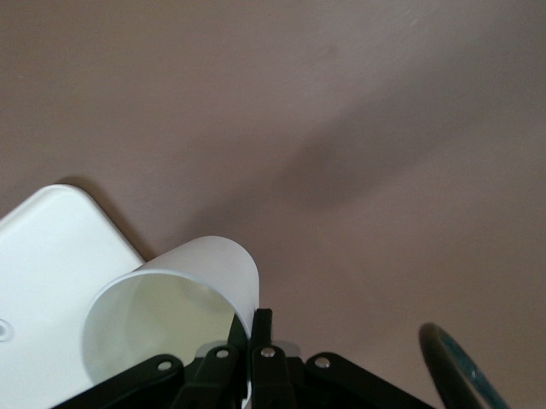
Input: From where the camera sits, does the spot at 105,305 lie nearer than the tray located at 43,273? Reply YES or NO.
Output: YES
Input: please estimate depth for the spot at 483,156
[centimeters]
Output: approx. 29.0 cm
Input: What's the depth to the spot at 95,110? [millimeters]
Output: approx. 297 mm
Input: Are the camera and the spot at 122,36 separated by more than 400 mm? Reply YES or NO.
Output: NO
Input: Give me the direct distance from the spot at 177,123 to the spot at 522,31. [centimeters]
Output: approx. 29.5 cm
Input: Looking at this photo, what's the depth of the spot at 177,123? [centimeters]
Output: approx. 29.7 cm
